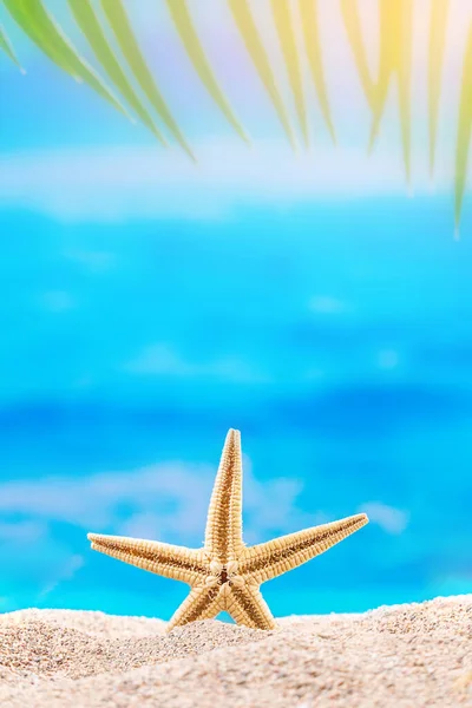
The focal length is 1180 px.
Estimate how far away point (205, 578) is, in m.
0.387
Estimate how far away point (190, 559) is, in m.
0.387
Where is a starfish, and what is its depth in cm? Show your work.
Location: (227, 555)
Opposite edges: (92, 548), (366, 522)
Apparent size = sqrt((366 - 92)^2 + (548 - 522)^2) = 275 px
Real size ≈ 9.0 cm
Depth = focal length * real size / apparent size = 1180 * 9.0 / 275 = 38.6 cm
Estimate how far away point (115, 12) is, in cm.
20.3
